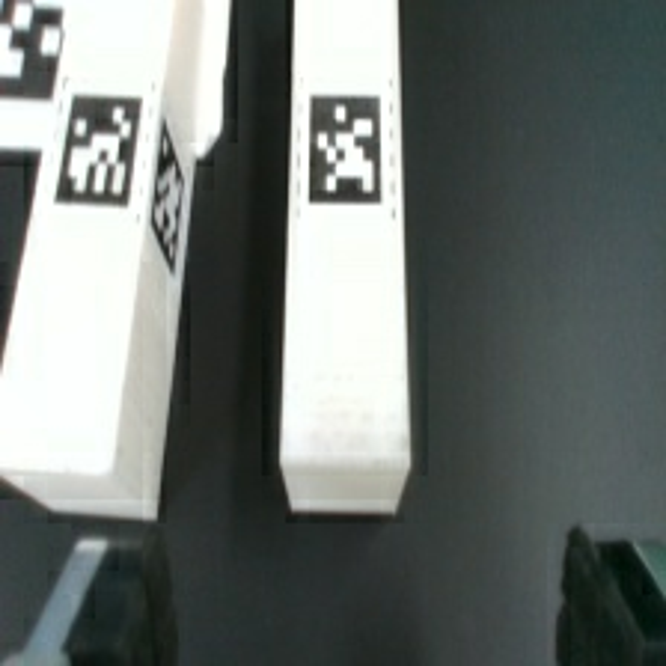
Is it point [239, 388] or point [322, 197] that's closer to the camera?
Point [322, 197]
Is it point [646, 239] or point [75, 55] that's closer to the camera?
Point [75, 55]
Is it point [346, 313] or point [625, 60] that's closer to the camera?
Point [346, 313]
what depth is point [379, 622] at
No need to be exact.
129 mm
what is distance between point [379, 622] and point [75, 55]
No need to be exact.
126 mm
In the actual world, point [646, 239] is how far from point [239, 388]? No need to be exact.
137 mm
